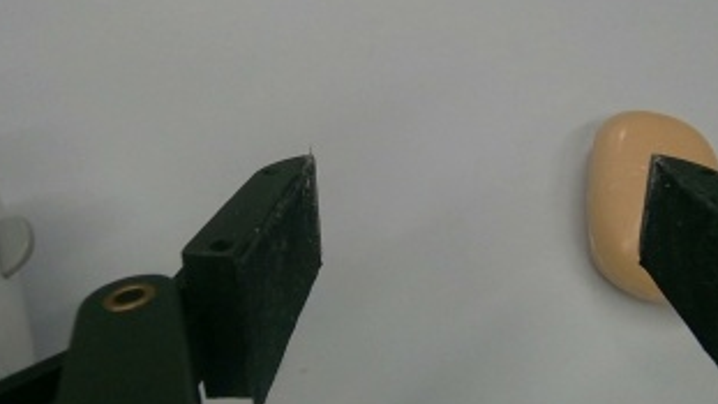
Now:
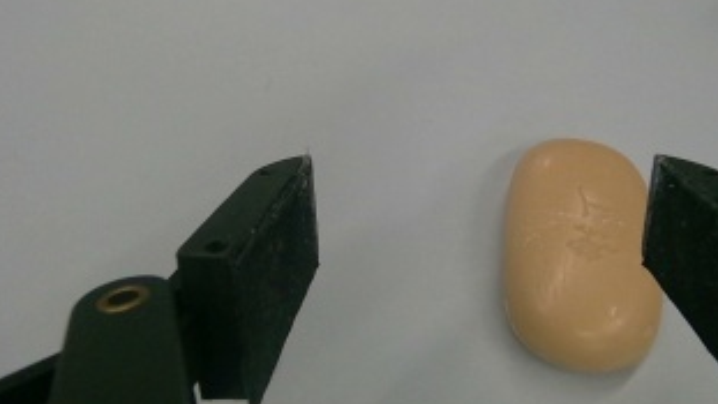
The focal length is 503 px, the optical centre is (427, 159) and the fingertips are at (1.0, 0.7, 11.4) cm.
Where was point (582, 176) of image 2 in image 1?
[657, 141]
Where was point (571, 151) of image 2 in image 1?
[645, 121]
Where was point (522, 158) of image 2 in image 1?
[602, 126]
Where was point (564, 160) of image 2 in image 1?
[639, 129]
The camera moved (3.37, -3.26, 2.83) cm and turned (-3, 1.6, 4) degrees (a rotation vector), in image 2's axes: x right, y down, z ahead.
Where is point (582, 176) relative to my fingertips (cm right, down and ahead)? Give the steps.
Match in image 1: (657, 141)
Lens distortion: small
Corrected for the turn = (657, 141) rotated by (3, -1.6, -4) degrees = (638, 100)
Shift in y = 100 - 176 = -76 px
Pixels from centre = 100 - 159 = -59 px
Depth = (focal length * move down - pixels from centre * move ahead) / shift = (503 * (-3.26) - (-59) * 2.83) / (-76) = (-1639.78 - (-166.97)) / (-76) = -1472.81 / (-76) = 19.4 cm
Right of the camera = (x - centre x) * depth / focal length = (582 - 427) * 19.4 / 503 = 6.0 cm
Down from the camera = (y - centre y) * depth / focal length = (176 - 159) * 19.4 / 503 = 0.7 cm
Offset = (right, down, depth) - fingertips = (6.0, 0.7, 19.4) - (1.0, 0.7, 11.4) = (5.0, 0.0, 8.0) cm
Would closing now pinch that exact spot? no
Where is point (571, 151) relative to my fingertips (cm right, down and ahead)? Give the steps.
Match in image 1: (645, 121)
Lens distortion: small
Corrected for the turn = (645, 121) rotated by (3, -1.6, -4) degrees = (626, 80)
Shift in y = 80 - 151 = -71 px
Pixels from centre = 80 - 159 = -79 px
Depth = (focal length * move down - pixels from centre * move ahead) / shift = (503 * (-3.26) - (-79) * 2.83) / (-71) = (-1639.78 - (-223.57)) / (-71) = -1416.21 / (-71) = 19.9 cm
Right of the camera = (x - centre x) * depth / focal length = (571 - 427) * 19.9 / 503 = 5.7 cm
Down from the camera = (y - centre y) * depth / focal length = (151 - 159) * 19.9 / 503 = -0.3 cm
Offset = (right, down, depth) - fingertips = (5.7, -0.3, 19.9) - (1.0, 0.7, 11.4) = (4.7, -1.0, 8.5) cm
Would closing now pinch that exact spot? no
